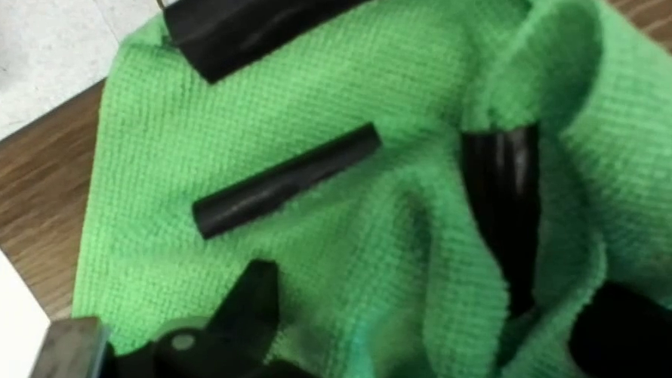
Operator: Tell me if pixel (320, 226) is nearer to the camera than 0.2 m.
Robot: Yes.
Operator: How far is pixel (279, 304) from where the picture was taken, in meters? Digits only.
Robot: 0.141
